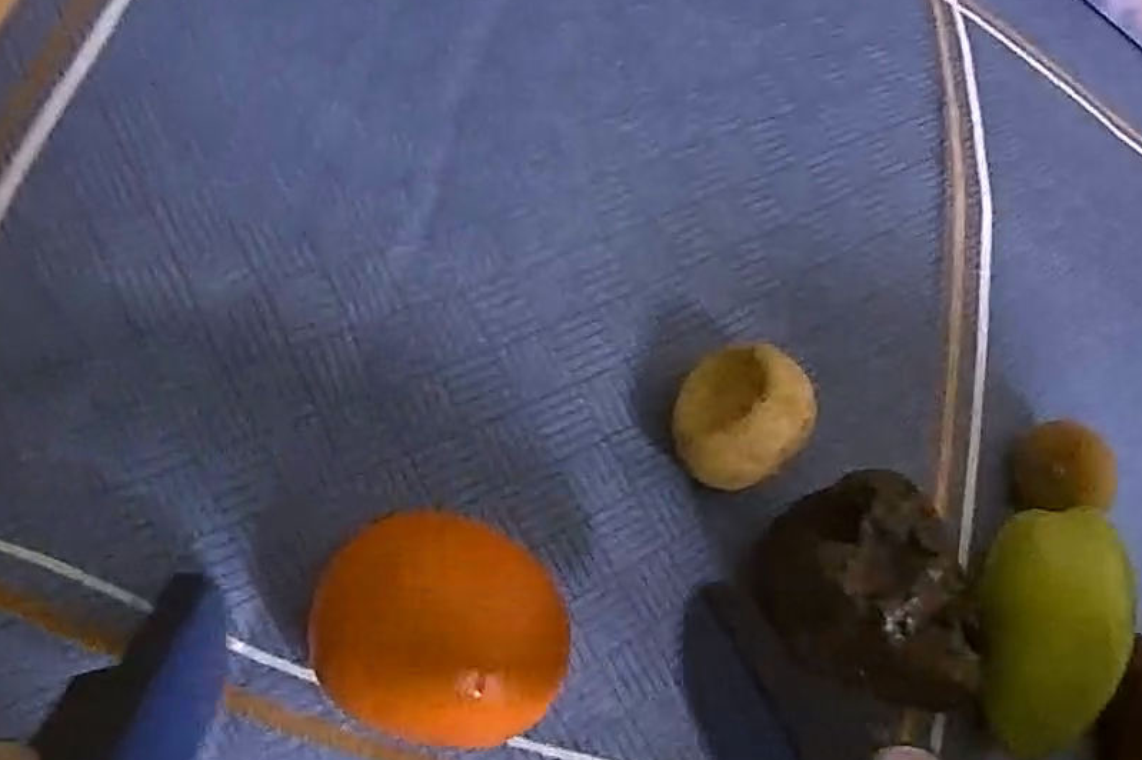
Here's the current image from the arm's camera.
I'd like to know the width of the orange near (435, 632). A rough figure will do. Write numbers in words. thirty-four millimetres
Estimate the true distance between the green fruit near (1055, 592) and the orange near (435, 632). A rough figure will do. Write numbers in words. one hundred twenty millimetres
